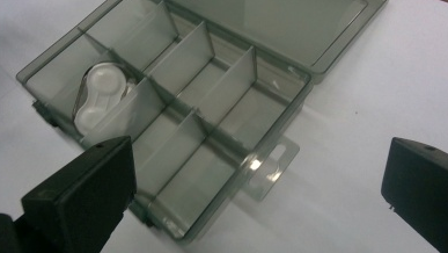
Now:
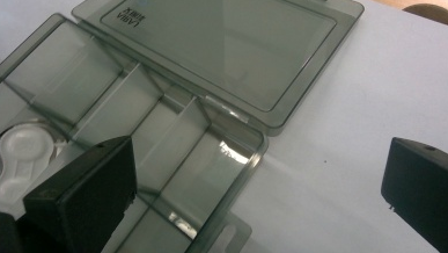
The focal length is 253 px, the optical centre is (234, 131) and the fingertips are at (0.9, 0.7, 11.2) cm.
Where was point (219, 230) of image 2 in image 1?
[272, 146]
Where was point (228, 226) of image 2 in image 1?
[279, 145]
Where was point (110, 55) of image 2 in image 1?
[171, 20]
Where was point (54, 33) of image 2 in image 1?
[125, 0]
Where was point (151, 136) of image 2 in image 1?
[202, 88]
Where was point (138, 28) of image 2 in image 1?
[195, 0]
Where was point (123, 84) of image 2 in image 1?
[182, 42]
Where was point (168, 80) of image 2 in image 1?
[226, 37]
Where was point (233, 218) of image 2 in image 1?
[284, 139]
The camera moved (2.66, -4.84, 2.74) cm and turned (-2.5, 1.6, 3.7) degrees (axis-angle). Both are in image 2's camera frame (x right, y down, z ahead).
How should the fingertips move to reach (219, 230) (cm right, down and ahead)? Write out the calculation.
Same point in image 1: (272, 146)
Lens distortion: small
With the camera's turn undone = (272, 146) rotated by (2.5, -1.6, -3.7) degrees = (265, 133)
Disparity in y = 133 − 230 = -97 px
Pixels from centre = 133 − 131 = 2 px
Depth = (focal length × move down − pixels from centre × move ahead) / disparity = (253 × (-4.84) − 2 × 2.74) / (-97) = (-1224.52 − 5.48) / (-97) = -1230 / (-97) = 12.7 cm
Right of the camera = (x − centre x) × depth / focal length = (219 − 234) × 12.7 / 253 = -0.8 cm
Down from the camera = (y − centre y) × depth / focal length = (230 − 131) × 12.7 / 253 = 5.0 cm
Offset = (right, down, depth) − fingertips = (-0.8, 5.0, 12.7) − (0.9, 0.7, 11.2) = (-1.7, 4.3, 1.5) cm
Would the fingertips close on that exact spot? no
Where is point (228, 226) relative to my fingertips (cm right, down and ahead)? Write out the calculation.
Same point in image 1: (279, 145)
Lens distortion: small
With the camera's turn undone = (279, 145) rotated by (2.5, -1.6, -3.7) degrees = (272, 131)
Disparity in y = 131 − 226 = -95 px
Pixels from centre = 131 − 131 = 0 px
Depth = (focal length × move down − pixels from centre × move ahead) / disparity = (253 × (-4.84) − 0 × 2.74) / (-95) = (-1224.52 − 0) / (-95) = -1224.52 / (-95) = 12.9 cm
Right of the camera = (x − centre x) × depth / focal length = (228 − 234) × 12.9 / 253 = -0.3 cm
Down from the camera = (y − centre y) × depth / focal length = (226 − 131) × 12.9 / 253 = 4.8 cm
Offset = (right, down, depth) − fingertips = (-0.3, 4.8, 12.9) − (0.9, 0.7, 11.2) = (-1.2, 4.1, 1.7) cm
Would the fingertips close on that exact spot? no
